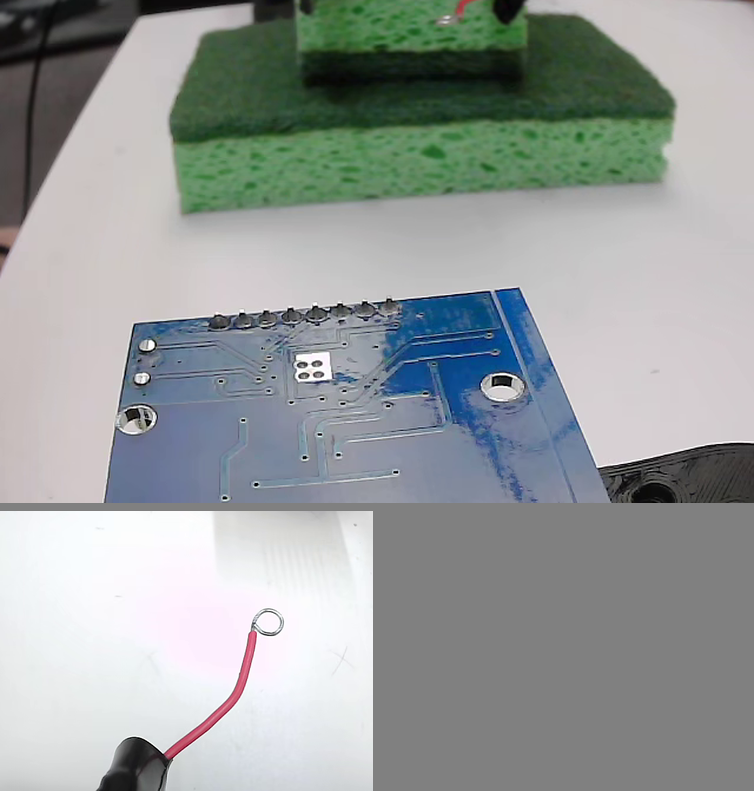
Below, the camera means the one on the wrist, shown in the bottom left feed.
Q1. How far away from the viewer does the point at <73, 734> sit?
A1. 0.234 meters

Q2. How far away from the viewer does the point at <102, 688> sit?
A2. 0.244 meters

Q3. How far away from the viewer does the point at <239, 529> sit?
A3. 0.293 meters

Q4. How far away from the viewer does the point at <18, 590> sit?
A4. 0.272 meters

